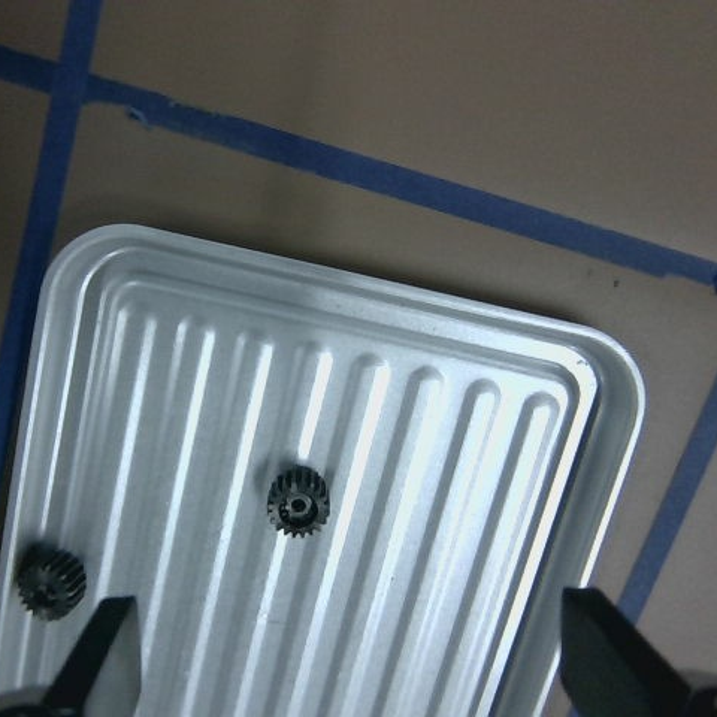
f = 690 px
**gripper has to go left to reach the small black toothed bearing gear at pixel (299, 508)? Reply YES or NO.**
YES

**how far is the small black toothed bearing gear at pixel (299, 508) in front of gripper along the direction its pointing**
The small black toothed bearing gear at pixel (299, 508): 7.6 centimeters.

